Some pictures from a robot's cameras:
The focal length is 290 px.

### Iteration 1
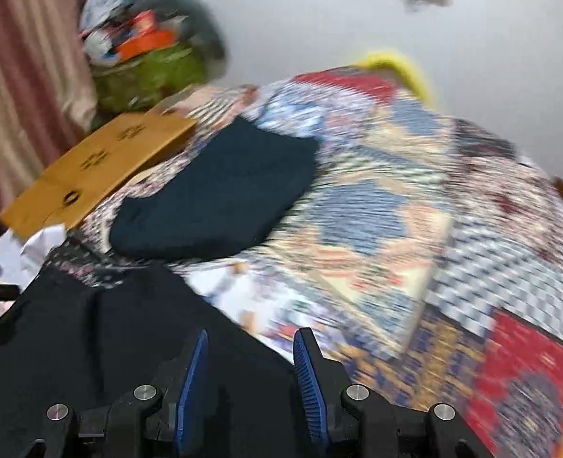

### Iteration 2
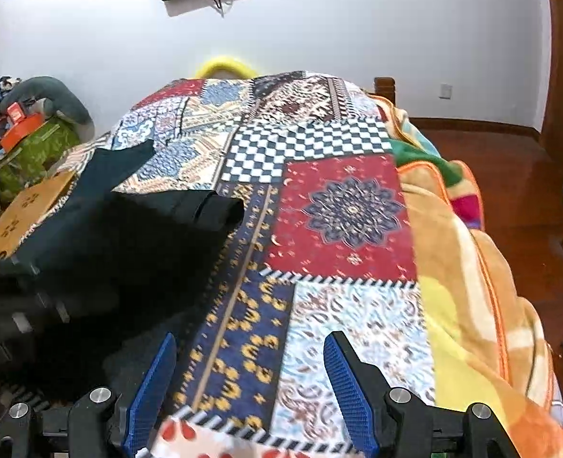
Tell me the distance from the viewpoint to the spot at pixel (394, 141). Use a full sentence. The distance from the camera to the spot at pixel (394, 141) is 40.5 cm.
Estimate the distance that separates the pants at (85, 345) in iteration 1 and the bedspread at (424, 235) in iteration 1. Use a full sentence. The pants at (85, 345) in iteration 1 and the bedspread at (424, 235) in iteration 1 sit about 32.9 cm from each other.
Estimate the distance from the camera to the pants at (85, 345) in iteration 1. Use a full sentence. The pants at (85, 345) in iteration 1 has a depth from the camera of 16.5 cm.
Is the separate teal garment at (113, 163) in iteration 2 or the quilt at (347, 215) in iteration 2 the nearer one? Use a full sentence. In the comparison between the separate teal garment at (113, 163) in iteration 2 and the quilt at (347, 215) in iteration 2, the closer to the camera is the quilt.
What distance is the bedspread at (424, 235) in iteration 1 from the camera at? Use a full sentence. The photo places the bedspread at (424, 235) in iteration 1 at a depth of 29.2 cm.
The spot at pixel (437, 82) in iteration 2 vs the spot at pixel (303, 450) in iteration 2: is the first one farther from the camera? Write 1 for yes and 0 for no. 1
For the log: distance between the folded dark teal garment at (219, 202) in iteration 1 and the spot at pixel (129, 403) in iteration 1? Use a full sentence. The distance of the folded dark teal garment at (219, 202) in iteration 1 from the spot at pixel (129, 403) in iteration 1 is about 33.2 cm.
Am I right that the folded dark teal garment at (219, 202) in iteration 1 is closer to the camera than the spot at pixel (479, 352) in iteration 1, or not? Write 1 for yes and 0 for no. 0
